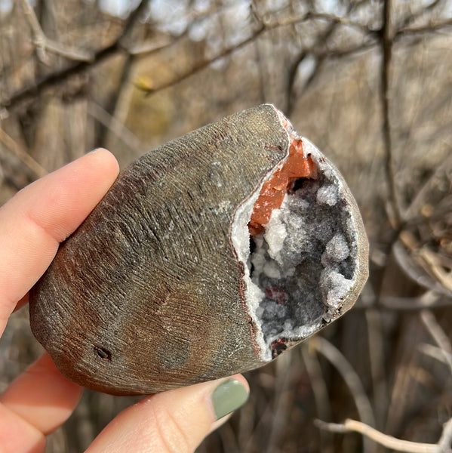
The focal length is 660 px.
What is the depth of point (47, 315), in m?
0.171
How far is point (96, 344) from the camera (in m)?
0.167
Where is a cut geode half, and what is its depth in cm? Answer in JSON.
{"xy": [202, 260], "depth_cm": 15.8}
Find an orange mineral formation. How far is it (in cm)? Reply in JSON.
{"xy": [280, 186], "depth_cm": 16.7}
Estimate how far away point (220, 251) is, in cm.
15.7
